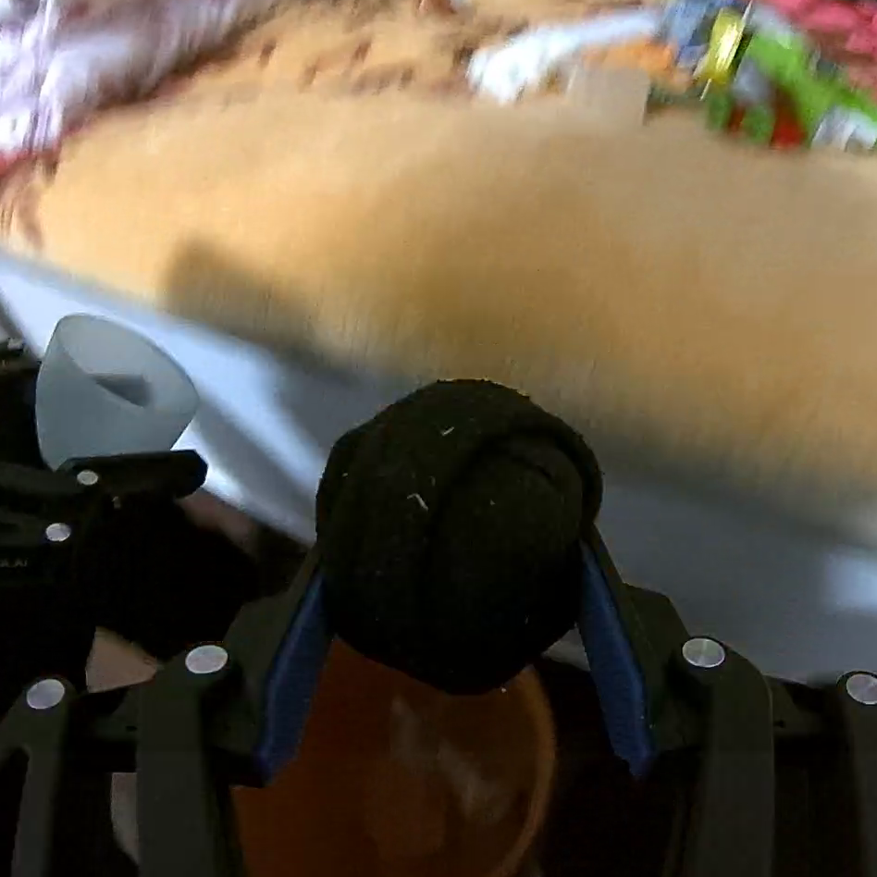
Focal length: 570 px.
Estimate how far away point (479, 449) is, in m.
0.108
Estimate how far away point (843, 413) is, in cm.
13.4
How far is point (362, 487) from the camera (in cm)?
10.7
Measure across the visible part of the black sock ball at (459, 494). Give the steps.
Physical size ≈ 6.4 cm
Edges: (424, 683), (481, 380)
Apparent size = √((481 - 424)² + (683 - 380)²) = 308 px
